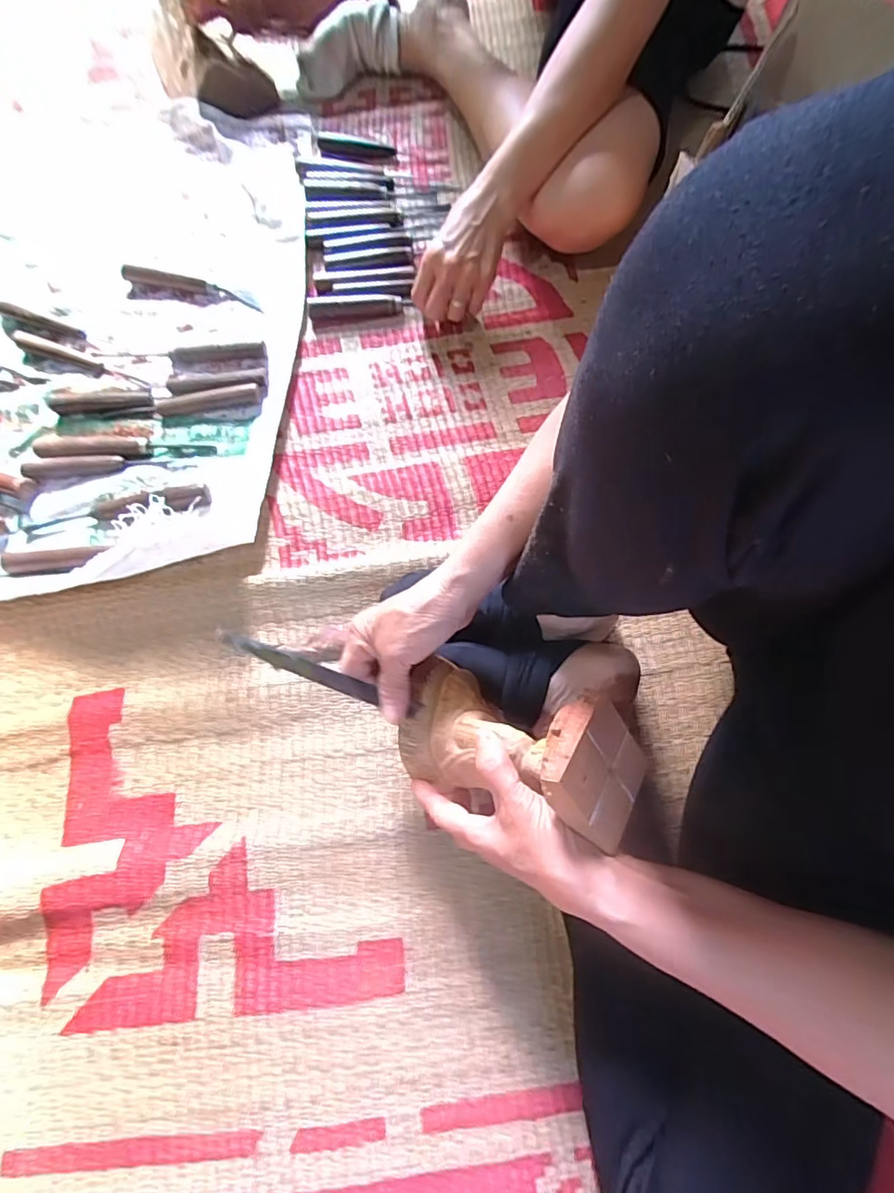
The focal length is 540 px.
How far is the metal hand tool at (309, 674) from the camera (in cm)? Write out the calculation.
Opposite edges: (221, 635), (377, 695)
Real span across the view ~ 12.5 cm
Span in the image = sqrt((377 - 221)**2 + (695 - 635)**2) = 167 px
Distance from the camera = focal length * real span / span in the image = 540 * 12.5 / 167 = 40.4 cm
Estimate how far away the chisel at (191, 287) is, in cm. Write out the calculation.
Opposite edges: (121, 276), (256, 299)
Real span across the view ~ 15.7 cm
Span in the image = sqrt((256 - 121)**2 + (299 - 276)**2) = 137 px
Distance from the camera = focal length * real span / span in the image = 540 * 15.7 / 137 = 61.9 cm
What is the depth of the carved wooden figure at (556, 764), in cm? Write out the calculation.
Opposite edges: (409, 711), (642, 785)
Real span across the view ~ 17.2 cm
Span in the image = sqrt((642 - 409)**2 + (785 - 711)**2) = 244 px
Distance from the camera = focal length * real span / span in the image = 540 * 17.2 / 244 = 38.1 cm
